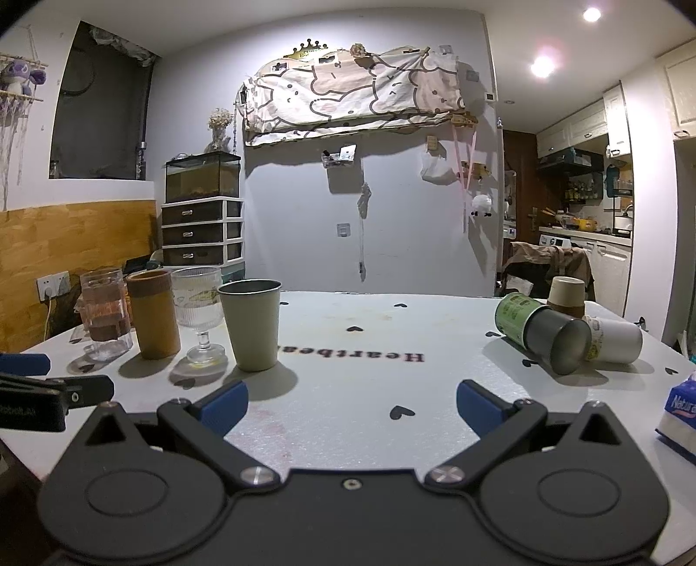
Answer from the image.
sensor-to-white cup at (616, 338) distance: 34 centimetres.
distance the green-labelled metal cup at (542, 331) to the white table at (370, 344): 25 centimetres.
range the white cup at (616, 338) to the paper cup at (566, 295): 11 centimetres.
measured depth of the spot at (197, 284): 38 centimetres.
